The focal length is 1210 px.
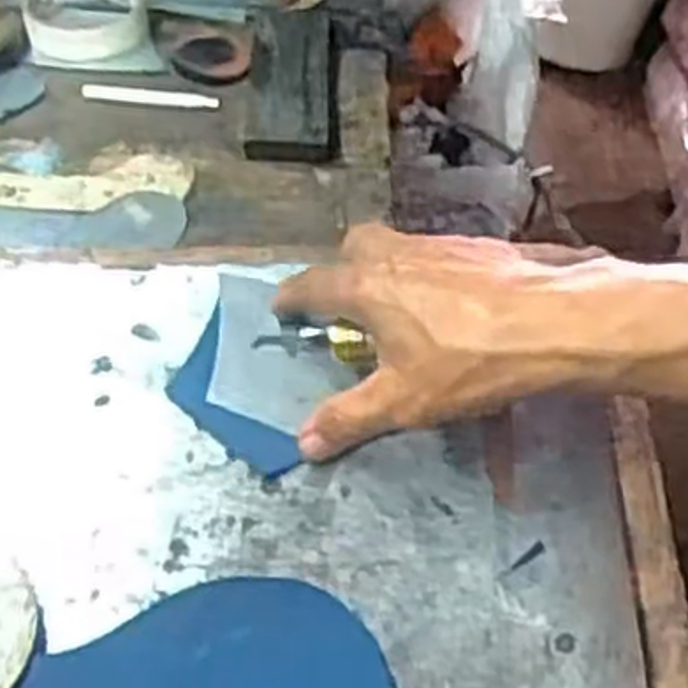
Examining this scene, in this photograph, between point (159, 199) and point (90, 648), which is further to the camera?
point (159, 199)

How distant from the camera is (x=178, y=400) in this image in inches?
22.16

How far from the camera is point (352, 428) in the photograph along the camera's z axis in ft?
1.694

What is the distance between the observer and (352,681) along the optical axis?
474mm

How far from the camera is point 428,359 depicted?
0.472 m

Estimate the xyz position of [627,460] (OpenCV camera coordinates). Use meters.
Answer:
(0.123, 0.050, 0.541)

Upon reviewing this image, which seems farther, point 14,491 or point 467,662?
point 14,491

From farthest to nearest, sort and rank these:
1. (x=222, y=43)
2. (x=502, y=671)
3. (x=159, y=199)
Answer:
(x=222, y=43) → (x=159, y=199) → (x=502, y=671)

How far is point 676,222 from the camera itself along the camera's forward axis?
2.028 metres

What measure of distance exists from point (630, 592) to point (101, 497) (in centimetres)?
22.4

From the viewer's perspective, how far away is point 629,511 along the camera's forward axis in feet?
1.722

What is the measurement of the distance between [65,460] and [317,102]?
299 millimetres

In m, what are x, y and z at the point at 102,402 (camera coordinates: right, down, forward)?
(-0.113, 0.027, 0.566)

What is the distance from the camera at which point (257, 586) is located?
495mm

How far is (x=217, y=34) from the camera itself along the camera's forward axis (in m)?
0.822

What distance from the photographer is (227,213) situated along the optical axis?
688mm

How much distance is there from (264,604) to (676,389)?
7.10 inches

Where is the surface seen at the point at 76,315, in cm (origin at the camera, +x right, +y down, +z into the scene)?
(-13.4, -1.4, 60.4)

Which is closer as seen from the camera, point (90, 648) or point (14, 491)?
point (90, 648)

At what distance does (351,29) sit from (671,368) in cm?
47.8

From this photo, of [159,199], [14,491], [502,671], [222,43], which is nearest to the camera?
[502,671]

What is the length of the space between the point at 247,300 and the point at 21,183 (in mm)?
194

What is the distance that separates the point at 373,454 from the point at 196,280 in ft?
0.455
